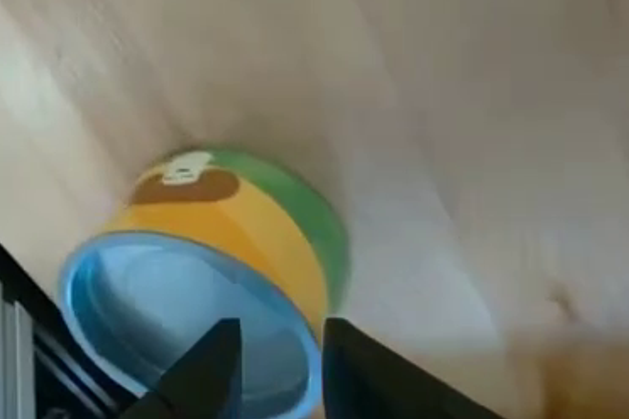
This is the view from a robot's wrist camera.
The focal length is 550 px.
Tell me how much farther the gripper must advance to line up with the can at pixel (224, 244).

~0.9 cm.

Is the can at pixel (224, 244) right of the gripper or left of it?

Left.

